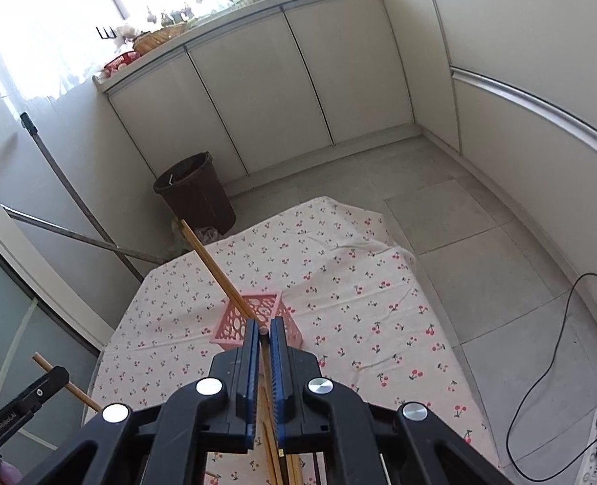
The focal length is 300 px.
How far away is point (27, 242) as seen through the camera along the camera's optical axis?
42.1cm

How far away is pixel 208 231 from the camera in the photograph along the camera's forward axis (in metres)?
1.096

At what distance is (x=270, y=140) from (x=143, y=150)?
56.7 centimetres

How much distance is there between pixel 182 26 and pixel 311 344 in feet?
4.416

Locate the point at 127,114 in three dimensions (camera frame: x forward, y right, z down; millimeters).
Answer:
(1050, -707, -558)

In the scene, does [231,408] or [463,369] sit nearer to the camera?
[231,408]

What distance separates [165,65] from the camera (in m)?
0.958

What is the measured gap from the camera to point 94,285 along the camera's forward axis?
709 mm

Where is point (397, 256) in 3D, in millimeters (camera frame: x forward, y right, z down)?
(483, 165, 22)

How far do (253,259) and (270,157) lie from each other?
81.8cm

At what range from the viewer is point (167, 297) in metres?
0.575

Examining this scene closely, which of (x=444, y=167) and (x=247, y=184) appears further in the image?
(x=247, y=184)

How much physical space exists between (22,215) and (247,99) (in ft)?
3.023

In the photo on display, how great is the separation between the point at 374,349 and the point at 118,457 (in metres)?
0.369

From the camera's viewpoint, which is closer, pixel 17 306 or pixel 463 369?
pixel 17 306

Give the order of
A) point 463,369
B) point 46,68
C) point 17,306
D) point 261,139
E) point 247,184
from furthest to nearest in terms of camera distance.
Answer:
point 247,184 → point 261,139 → point 46,68 → point 463,369 → point 17,306

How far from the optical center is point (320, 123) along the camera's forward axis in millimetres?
1209

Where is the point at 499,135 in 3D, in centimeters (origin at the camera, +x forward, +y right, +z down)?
(65.7, 56.3, -29.6)

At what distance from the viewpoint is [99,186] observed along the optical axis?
2.804ft

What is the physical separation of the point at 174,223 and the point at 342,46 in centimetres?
99.4

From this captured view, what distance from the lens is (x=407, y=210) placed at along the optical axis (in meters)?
0.954

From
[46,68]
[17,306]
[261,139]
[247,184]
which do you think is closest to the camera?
[17,306]

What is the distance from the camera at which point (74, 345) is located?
48.4 centimetres
